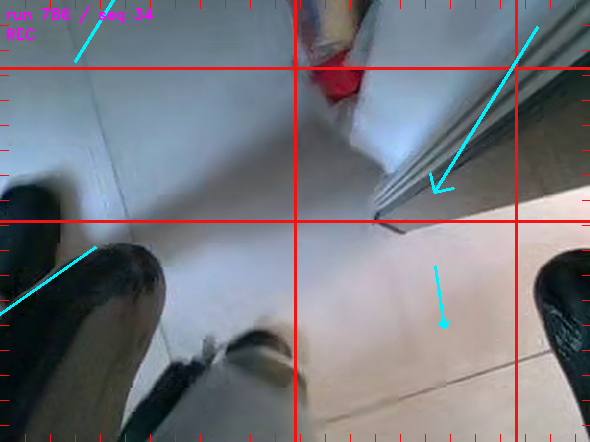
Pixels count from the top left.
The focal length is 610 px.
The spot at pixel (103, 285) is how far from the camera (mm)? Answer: Roughly 83 mm from the viewpoint.
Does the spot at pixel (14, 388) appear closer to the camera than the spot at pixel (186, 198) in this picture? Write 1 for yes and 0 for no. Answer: 1
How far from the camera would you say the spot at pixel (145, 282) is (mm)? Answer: The depth is 100 mm.
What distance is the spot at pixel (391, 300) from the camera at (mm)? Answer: Estimated at 649 mm.
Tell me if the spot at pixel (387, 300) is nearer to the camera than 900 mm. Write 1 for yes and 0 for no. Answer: 1
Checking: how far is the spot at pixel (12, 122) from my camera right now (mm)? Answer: Looks like 656 mm.
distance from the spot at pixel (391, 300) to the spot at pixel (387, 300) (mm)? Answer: approx 5 mm
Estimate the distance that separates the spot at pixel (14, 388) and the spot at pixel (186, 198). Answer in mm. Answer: I'd say 596 mm.
